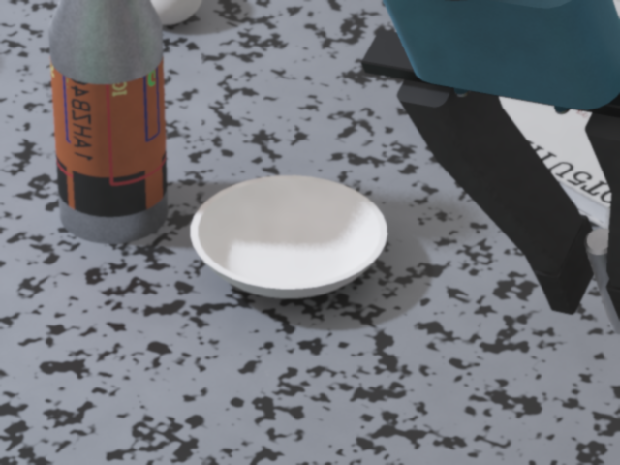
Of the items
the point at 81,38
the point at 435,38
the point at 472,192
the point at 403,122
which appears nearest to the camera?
the point at 435,38

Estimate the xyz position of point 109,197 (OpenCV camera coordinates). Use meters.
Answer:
(-0.090, -0.016, 1.175)

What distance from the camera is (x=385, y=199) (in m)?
1.221

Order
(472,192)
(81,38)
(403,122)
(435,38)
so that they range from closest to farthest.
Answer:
(435,38), (472,192), (81,38), (403,122)

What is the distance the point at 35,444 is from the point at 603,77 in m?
0.397

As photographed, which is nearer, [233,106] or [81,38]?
[81,38]

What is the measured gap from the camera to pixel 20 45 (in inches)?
52.47

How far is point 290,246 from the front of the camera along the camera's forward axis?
1182 mm

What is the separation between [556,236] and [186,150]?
1.397 ft

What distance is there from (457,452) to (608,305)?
8.37 inches

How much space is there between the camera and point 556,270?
85.7cm

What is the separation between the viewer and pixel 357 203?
3.891 feet

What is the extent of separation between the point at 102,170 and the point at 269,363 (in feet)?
0.404

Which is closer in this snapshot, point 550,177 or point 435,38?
point 435,38

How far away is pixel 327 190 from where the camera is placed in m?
1.195

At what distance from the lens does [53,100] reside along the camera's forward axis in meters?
1.165

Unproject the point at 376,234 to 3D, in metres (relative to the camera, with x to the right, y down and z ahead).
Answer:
(0.030, 0.001, 1.168)

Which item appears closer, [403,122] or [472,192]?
[472,192]

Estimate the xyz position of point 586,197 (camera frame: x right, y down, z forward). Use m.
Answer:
(0.128, -0.016, 1.206)

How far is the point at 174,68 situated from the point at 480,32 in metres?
0.572

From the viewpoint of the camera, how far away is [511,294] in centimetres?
116.1

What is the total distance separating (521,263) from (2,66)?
0.302 m

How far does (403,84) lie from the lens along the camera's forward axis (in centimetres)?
80.9
